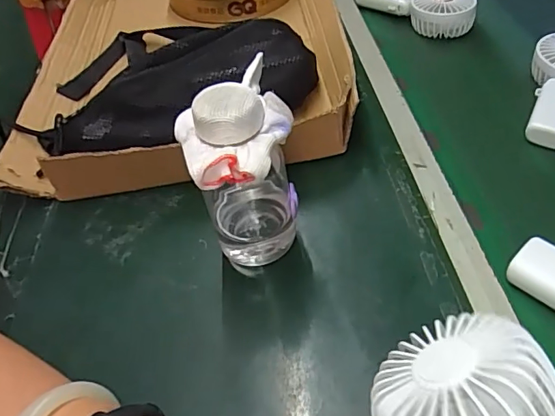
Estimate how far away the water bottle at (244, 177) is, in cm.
35.5
